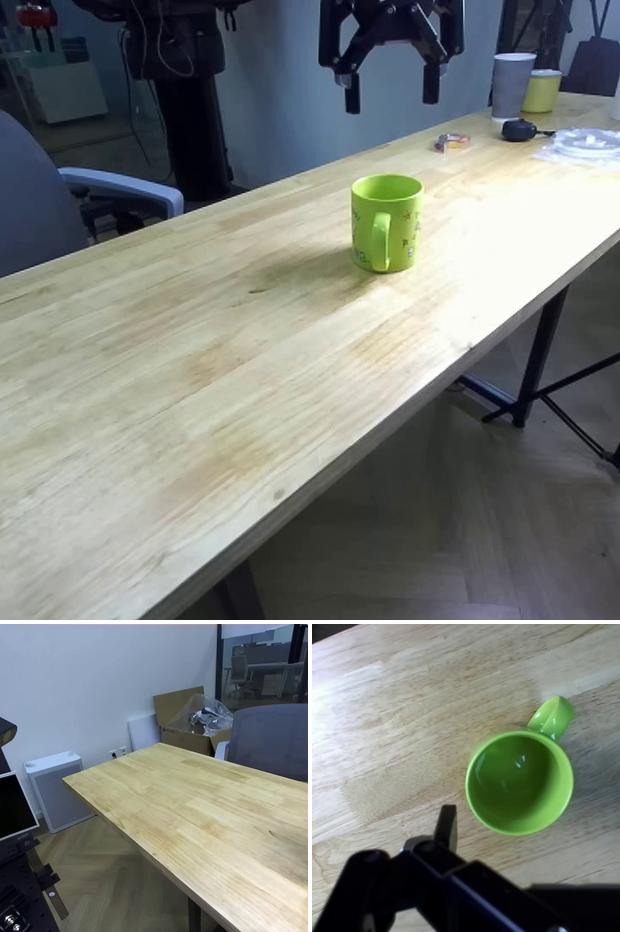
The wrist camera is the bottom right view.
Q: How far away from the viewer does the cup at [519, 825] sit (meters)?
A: Somewhere near 0.265 meters.
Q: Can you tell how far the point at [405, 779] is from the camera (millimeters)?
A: Its depth is about 345 millimeters.
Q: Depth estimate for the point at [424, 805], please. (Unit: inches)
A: I'd say 13.8 inches.
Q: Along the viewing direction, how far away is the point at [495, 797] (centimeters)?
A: Roughly 31.8 centimeters.
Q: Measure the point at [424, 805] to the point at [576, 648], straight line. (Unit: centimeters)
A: About 22.7 centimeters, straight-line.
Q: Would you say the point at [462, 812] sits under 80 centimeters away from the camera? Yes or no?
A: yes
